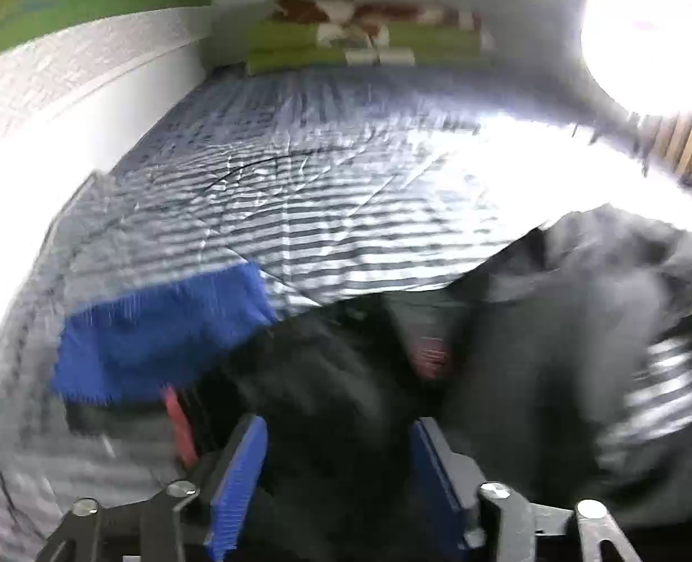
1. Distance, the blue cloth at (158, 342) to pixel (506, 314)?
11.1 inches.
2. What is the depth value of pixel (252, 374)?
9.2 inches.
3. Depth estimate for the blue cloth at (158, 342), please.
10.5 inches.
4. I'd like the distance from the camera to pixel (408, 281).
12.5 inches.
5. Camera-to-pixel (546, 78) range?
36.9 inches.
6. Would you say pixel (353, 463) lies more than 10 inches from where the camera is? Return a boolean.
False
